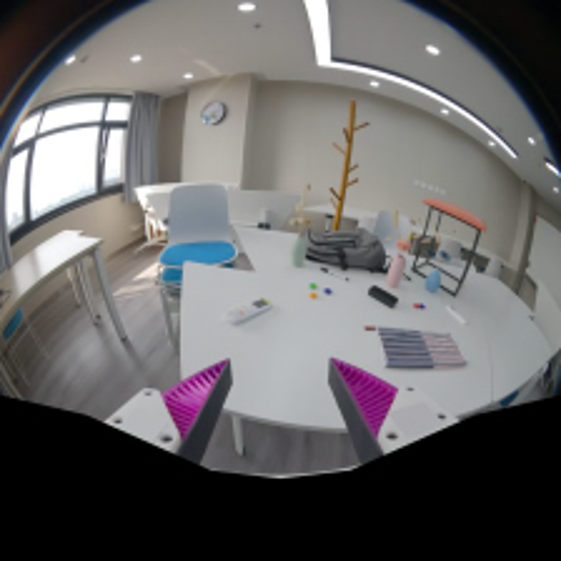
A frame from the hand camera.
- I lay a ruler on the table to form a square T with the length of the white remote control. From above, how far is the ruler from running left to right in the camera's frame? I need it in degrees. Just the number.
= 45
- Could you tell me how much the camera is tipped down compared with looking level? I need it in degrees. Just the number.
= 29
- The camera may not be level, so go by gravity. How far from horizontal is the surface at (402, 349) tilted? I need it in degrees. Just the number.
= 1
